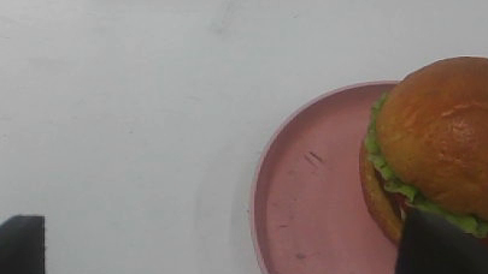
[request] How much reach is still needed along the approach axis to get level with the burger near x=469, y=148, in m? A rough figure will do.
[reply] 0.17 m
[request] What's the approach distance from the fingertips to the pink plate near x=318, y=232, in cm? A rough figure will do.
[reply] 22 cm
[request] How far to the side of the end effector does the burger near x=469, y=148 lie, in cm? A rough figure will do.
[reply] 13 cm right
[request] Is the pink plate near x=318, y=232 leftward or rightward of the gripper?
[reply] Right
